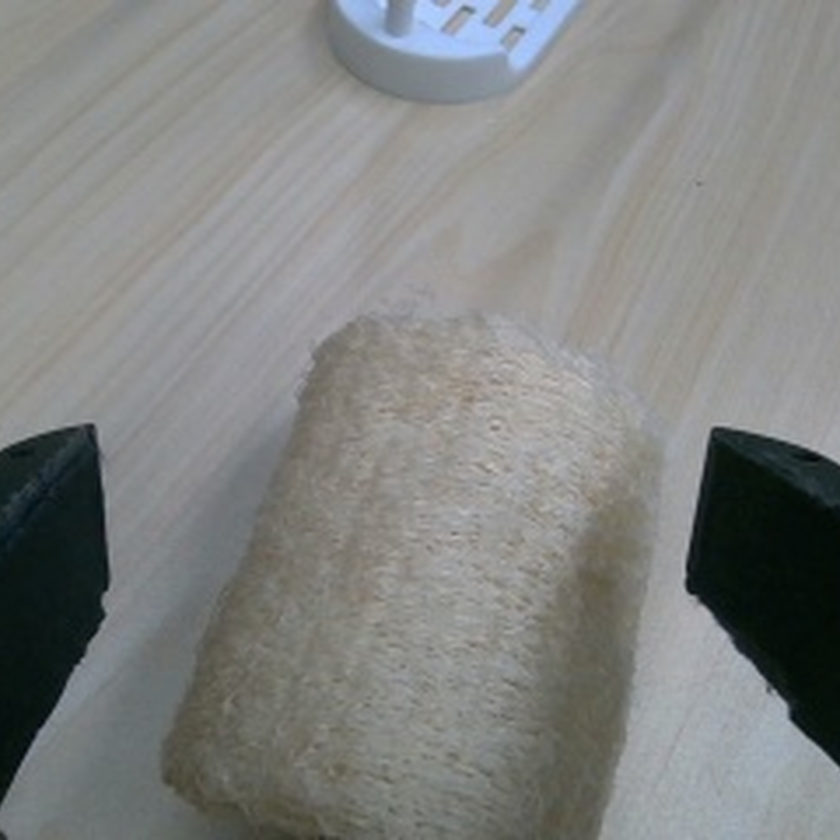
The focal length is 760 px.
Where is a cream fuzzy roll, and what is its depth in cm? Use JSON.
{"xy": [400, 708], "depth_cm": 8.9}
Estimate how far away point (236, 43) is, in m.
0.237
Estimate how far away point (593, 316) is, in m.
0.189
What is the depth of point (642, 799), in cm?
13.9
